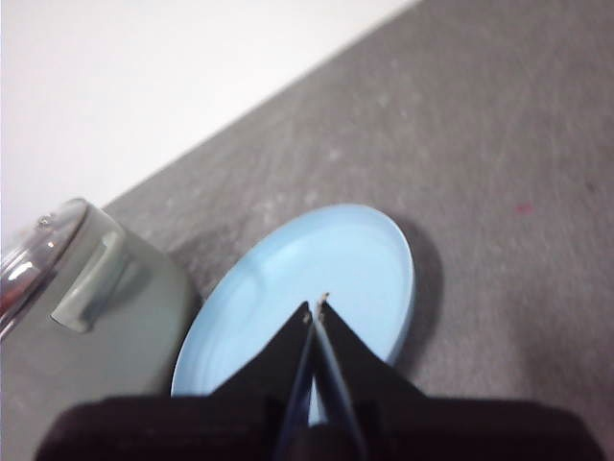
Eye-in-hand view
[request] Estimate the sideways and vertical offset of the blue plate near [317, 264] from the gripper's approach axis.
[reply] right: 3 mm; down: 81 mm
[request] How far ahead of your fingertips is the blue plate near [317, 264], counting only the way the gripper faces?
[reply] 201 mm
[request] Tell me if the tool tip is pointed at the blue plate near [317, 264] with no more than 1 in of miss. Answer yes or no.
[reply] no
